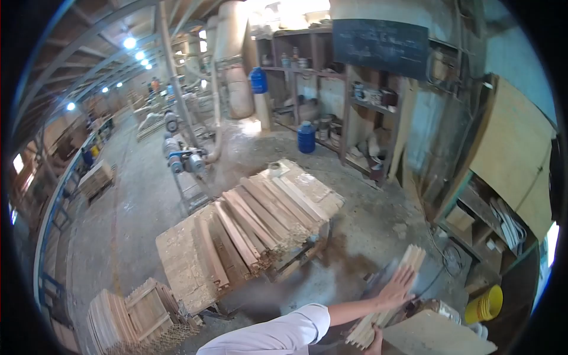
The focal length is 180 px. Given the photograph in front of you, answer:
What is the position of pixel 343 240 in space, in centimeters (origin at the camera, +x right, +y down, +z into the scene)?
(53.6, 56.1, 159.0)

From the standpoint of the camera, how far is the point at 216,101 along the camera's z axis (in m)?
3.222

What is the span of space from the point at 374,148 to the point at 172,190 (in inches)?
109.74

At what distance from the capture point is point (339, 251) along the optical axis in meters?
1.518

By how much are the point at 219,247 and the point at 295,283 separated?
0.719m

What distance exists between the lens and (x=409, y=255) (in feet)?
1.716

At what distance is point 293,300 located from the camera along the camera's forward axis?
1214 millimetres

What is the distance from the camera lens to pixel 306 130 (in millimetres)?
2350

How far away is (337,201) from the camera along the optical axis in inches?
40.66

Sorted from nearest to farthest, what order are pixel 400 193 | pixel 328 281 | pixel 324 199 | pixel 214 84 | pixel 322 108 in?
pixel 324 199
pixel 328 281
pixel 400 193
pixel 322 108
pixel 214 84

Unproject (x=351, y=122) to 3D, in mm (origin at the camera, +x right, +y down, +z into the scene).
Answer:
(781, -700, 2036)

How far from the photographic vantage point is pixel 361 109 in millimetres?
1888

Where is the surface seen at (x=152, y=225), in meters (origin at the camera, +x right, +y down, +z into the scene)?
(-1.683, 0.565, 1.791)

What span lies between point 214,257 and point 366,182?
70.13 inches

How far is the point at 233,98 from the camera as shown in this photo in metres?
3.409

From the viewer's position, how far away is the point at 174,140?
5.013 ft

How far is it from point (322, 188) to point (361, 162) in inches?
49.94

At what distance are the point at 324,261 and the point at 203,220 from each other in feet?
3.479

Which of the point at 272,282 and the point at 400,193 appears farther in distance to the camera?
the point at 400,193

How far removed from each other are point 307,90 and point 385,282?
287.2 cm

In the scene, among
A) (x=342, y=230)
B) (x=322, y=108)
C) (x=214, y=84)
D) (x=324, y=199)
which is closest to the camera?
(x=324, y=199)

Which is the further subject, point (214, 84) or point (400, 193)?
point (214, 84)
